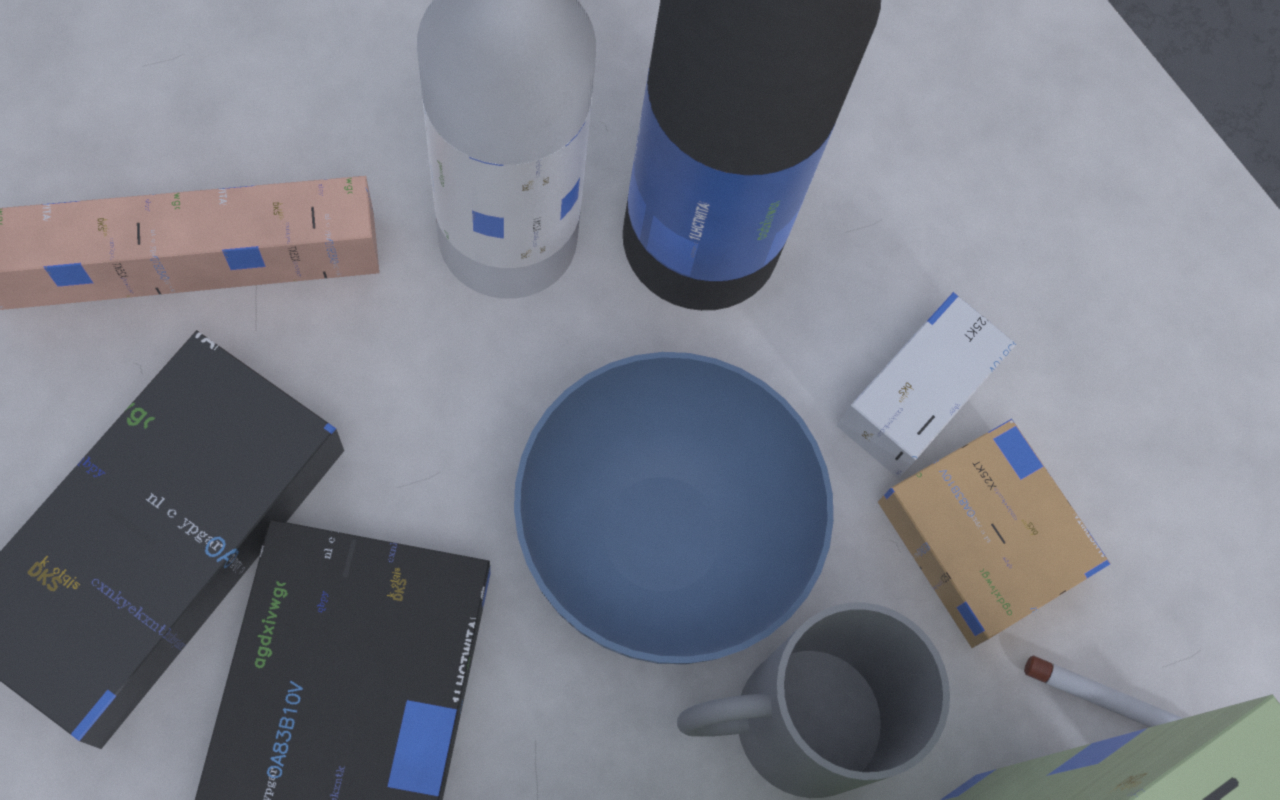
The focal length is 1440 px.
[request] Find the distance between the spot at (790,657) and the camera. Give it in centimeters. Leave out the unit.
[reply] 72.0
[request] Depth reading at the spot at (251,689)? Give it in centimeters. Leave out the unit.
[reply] 66.7
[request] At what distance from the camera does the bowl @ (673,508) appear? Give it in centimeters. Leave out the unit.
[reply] 74.0
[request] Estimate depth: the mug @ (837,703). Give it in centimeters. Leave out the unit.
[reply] 71.4
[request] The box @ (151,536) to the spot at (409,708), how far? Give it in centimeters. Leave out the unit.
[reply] 14.6
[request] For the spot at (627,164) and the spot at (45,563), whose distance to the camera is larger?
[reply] spot at (627,164)
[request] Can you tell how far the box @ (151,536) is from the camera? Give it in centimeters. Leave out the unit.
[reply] 67.8
